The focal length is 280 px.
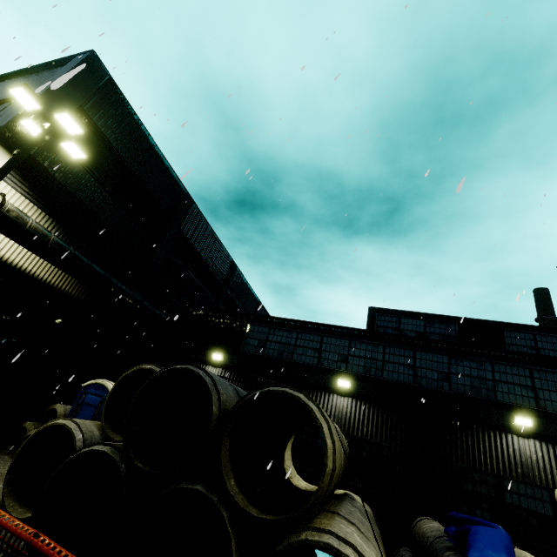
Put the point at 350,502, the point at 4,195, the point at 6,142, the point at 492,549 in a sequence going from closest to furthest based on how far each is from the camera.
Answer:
1. the point at 492,549
2. the point at 350,502
3. the point at 4,195
4. the point at 6,142

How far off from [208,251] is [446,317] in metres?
16.6

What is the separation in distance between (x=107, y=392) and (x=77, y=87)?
40.8 ft

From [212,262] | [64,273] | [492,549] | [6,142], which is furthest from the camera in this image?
[212,262]

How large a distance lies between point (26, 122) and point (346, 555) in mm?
14360

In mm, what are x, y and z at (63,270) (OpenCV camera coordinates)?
(-8484, -326, 10969)

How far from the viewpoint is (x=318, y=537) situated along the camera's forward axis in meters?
3.88

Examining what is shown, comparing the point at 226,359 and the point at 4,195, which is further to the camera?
the point at 226,359

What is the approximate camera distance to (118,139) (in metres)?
13.9

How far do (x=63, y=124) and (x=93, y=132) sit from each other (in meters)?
4.23

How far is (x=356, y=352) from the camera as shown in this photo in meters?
12.2

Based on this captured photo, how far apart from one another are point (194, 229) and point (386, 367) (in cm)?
1533

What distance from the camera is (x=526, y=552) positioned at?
755cm

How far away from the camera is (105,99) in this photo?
13109mm

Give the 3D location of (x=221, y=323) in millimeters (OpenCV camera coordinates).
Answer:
(-2984, 2346, 14578)

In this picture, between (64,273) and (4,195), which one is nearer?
(4,195)

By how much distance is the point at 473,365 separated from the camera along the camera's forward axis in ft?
35.6

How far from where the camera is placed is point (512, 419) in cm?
959

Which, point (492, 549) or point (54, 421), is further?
point (54, 421)

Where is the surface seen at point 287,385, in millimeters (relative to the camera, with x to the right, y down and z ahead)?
(168, 1979, 5129)

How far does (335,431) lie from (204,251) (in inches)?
713

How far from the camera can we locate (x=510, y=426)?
952cm

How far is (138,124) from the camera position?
48.8 feet
